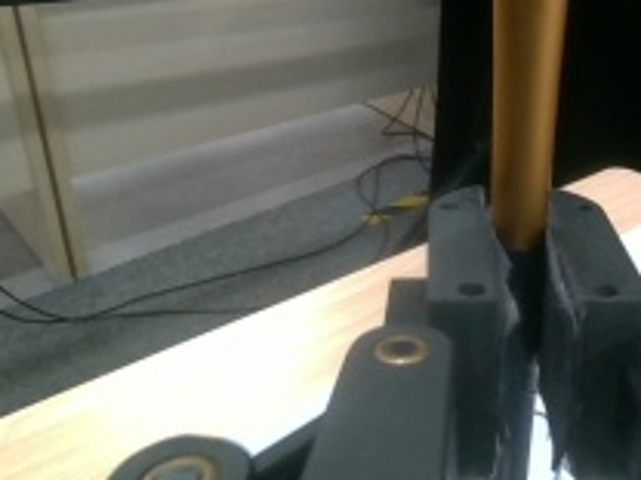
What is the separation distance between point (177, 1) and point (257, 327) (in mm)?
1106

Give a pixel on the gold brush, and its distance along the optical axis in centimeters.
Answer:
[528, 96], 8.0 centimeters

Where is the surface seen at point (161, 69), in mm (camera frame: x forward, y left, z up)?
(1457, 323, 360)

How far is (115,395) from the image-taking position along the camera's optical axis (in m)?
0.42

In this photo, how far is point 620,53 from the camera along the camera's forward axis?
1.29m

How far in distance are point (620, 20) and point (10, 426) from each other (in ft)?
4.23

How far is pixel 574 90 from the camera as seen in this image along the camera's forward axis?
142.4cm

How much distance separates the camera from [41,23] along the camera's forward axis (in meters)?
1.28

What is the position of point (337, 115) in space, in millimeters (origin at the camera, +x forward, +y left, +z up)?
(2082, -58, 389)

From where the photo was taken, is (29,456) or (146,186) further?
(146,186)

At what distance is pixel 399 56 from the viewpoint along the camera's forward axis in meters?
1.83

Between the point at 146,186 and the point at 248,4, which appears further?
the point at 146,186

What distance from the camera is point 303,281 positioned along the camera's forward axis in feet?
5.35

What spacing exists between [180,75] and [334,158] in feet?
2.14

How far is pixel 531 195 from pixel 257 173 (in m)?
1.84

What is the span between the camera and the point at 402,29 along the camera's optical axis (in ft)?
5.86

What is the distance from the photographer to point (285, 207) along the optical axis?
1899 mm
